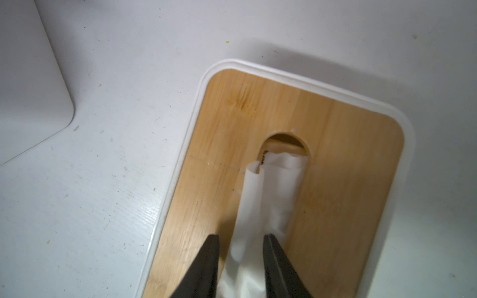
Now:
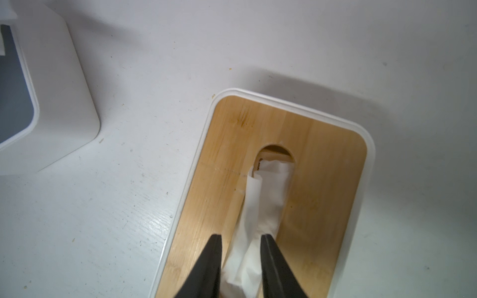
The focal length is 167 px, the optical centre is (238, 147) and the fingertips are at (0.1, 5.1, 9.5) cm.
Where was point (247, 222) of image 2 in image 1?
[247, 229]
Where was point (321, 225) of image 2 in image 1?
[341, 235]
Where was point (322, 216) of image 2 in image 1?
[343, 224]
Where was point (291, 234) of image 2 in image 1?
[303, 246]
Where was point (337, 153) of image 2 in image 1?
[365, 144]
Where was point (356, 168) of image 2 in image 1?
[389, 163]
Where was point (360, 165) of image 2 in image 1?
[394, 160]
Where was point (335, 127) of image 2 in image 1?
[364, 110]
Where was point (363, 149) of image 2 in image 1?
[400, 140]
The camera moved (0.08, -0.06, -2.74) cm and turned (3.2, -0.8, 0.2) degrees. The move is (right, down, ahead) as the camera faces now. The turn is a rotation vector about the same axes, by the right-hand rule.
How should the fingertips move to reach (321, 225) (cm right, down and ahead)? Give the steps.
Same point in image 1: (341, 235)
Lens distortion: small
Corrected for the turn = (341, 235) rotated by (-3.2, 0.8, -0.2) degrees = (348, 248)
Parallax in x = 348 - 321 = 27 px
Pixels from centre = 348 - 238 = 110 px
Depth = (focal length * move right - pixels from centre * move ahead) / parallax = (167 * 0.08 - 110 * (-2.74)) / 27 = (13.36 - (-301.4)) / 27 = 314.76 / 27 = 11.7 cm
Right of the camera ~ 5.7 cm
Down from the camera ~ 5.0 cm
From the fingertips = (right, down, depth) - fingertips = (5.7, 5.0, 11.7) - (0.1, 5.1, 9.5) = (5.6, -0.1, 2.2) cm
Between the fingers? no
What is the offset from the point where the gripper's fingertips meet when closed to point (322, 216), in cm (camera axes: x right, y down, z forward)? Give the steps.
Same point in image 1: (343, 224)
Lens distortion: small
Corrected for the turn = (343, 224) rotated by (-3.2, 0.8, -0.2) degrees = (350, 236)
Parallax in x = 350 - 322 = 28 px
Pixels from centre = 350 - 238 = 112 px
Depth = (focal length * move right - pixels from centre * move ahead) / parallax = (167 * 0.08 - 112 * (-2.74)) / 28 = (13.36 - (-306.88)) / 28 = 320.24 / 28 = 11.4 cm
Right of the camera ~ 5.7 cm
Down from the camera ~ 4.4 cm
From the fingertips = (right, down, depth) - fingertips = (5.7, 4.4, 11.4) - (0.1, 5.1, 9.5) = (5.6, -0.7, 1.9) cm
Between the fingers? no
